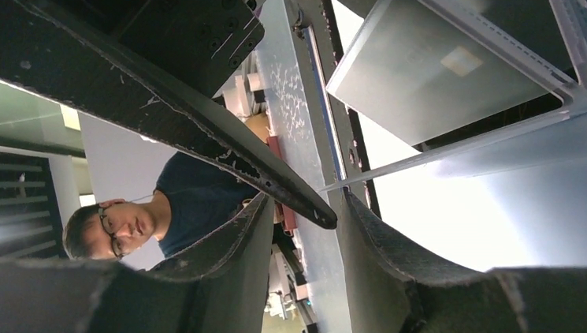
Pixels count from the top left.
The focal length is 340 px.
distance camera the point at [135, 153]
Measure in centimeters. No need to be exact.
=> 187 centimeters
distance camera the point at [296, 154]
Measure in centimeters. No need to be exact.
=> 54 centimeters
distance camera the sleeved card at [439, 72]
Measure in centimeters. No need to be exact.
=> 11 centimeters
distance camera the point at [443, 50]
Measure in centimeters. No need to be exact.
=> 10 centimeters
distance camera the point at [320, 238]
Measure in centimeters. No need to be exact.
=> 50 centimeters
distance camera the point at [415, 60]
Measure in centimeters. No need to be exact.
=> 11 centimeters
